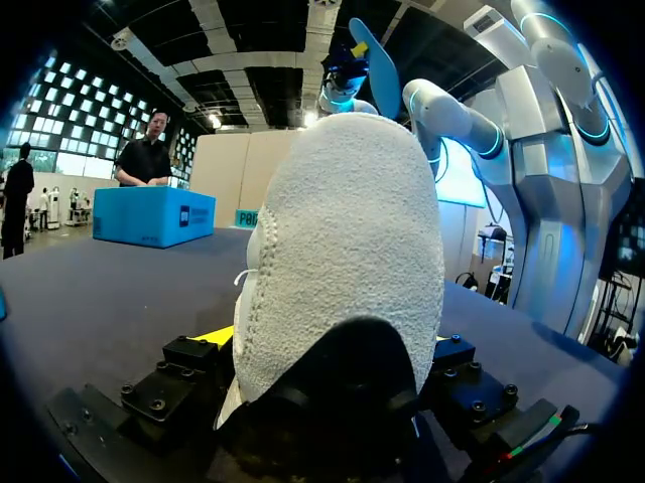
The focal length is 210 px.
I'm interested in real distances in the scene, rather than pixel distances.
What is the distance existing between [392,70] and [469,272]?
298.0 cm

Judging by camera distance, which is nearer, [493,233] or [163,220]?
[163,220]

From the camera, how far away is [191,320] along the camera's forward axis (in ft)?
0.506

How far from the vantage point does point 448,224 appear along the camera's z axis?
2.349 metres

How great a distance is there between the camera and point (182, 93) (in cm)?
376.2

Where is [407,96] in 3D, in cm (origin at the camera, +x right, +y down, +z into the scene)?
(23.8, -41.3, 44.2)

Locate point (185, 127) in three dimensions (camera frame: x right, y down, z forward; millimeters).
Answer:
(-4051, -3584, 4710)

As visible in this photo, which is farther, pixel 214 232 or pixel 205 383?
pixel 214 232

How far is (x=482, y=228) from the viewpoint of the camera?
2.345 metres

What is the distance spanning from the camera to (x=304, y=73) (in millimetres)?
3718

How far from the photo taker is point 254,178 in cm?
236.0

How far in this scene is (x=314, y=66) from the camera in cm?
351.4

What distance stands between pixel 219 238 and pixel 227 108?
6.266m

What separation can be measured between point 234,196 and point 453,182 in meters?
2.400

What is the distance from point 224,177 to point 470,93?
5.359m

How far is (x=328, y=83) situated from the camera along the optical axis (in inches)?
17.71

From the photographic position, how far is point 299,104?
493.2 centimetres

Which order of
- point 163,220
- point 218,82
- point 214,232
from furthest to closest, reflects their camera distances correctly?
1. point 218,82
2. point 214,232
3. point 163,220

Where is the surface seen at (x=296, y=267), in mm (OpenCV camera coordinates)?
(-6, 5, 53)

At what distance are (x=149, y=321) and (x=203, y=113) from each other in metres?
6.956

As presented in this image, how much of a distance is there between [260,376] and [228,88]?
6.204 m

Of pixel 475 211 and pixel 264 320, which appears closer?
pixel 264 320

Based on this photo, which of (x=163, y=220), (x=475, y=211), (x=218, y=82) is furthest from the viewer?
(x=218, y=82)
